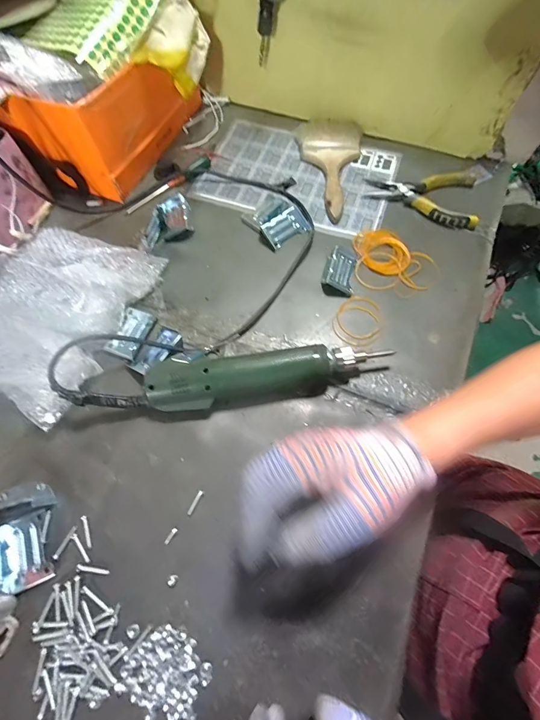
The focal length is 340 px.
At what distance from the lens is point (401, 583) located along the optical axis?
11.68 inches

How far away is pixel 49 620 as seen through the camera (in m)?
0.28

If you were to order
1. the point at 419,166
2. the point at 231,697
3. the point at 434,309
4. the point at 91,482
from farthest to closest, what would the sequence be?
the point at 419,166 → the point at 434,309 → the point at 91,482 → the point at 231,697

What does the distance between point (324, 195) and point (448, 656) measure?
535mm

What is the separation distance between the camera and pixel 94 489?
1.075 feet

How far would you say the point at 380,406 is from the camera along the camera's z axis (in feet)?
1.17

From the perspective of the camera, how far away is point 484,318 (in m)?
1.23

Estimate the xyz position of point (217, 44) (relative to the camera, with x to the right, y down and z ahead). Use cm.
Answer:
(-7.7, -46.8, 50.9)

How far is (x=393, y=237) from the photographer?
439 mm

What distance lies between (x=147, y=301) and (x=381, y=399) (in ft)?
0.95

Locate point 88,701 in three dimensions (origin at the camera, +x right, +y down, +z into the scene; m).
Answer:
(-0.139, 0.260, 0.262)

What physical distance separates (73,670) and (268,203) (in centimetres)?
52.2

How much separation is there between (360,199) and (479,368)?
0.92m

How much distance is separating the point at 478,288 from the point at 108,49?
513mm

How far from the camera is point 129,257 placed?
411 mm

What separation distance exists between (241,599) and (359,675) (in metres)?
0.11

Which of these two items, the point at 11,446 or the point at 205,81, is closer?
the point at 11,446

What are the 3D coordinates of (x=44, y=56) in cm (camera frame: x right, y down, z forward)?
(-24.6, -33.2, 37.6)

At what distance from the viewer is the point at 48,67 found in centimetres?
37.9

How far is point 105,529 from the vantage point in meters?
0.31

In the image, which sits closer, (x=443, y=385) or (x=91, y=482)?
(x=91, y=482)

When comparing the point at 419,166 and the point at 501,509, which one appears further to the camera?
the point at 419,166

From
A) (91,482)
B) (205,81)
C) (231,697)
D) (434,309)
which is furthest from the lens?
(205,81)
